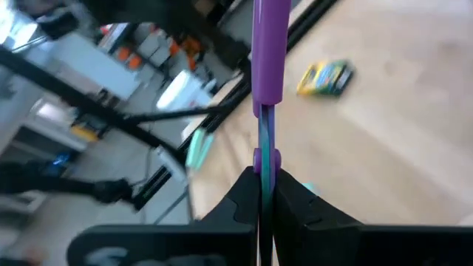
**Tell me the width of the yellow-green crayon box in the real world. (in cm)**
About 10.1 cm

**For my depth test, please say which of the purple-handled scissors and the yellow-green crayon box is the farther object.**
The yellow-green crayon box

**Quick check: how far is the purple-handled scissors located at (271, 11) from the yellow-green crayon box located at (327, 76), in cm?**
About 44.8 cm

